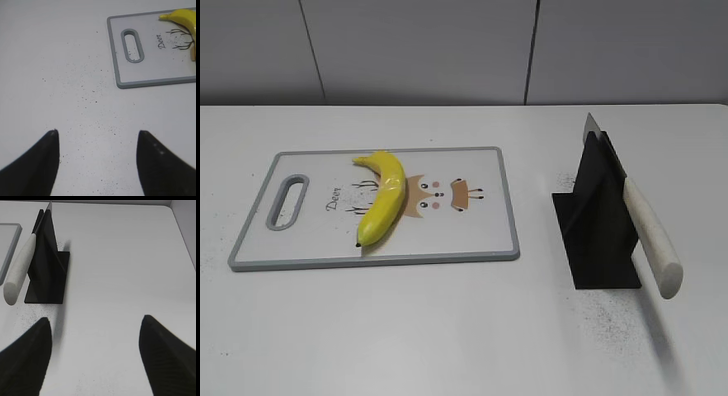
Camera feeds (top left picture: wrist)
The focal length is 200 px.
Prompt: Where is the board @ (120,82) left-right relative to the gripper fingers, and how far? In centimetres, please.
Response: 4.8 cm right or so.

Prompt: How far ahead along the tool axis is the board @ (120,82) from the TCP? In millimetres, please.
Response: 284 mm forward.

